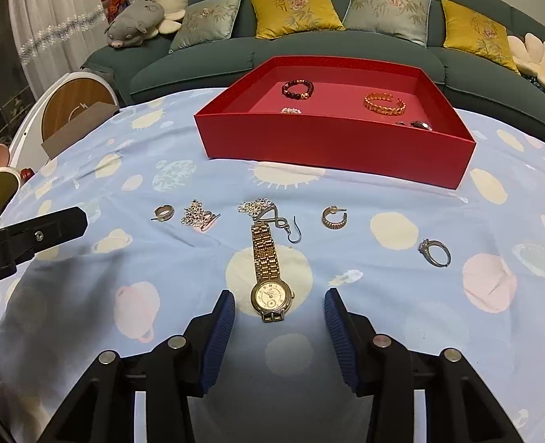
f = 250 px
What's the range from the camera to the point at (127, 151)? Answer: 294 mm
What's the range from the camera to the point at (75, 176)? Answer: 287 mm
What's the range from the camera to the point at (316, 209)? Answer: 174 mm
What's the range from the camera to the point at (259, 233)? Answer: 167 mm
What's the range from the camera to the point at (86, 233)? Answer: 195 mm
What's the range from the camera to the point at (92, 243)? Answer: 185 mm
Along the viewing direction, how far away is the point at (115, 309)? Answer: 140 mm
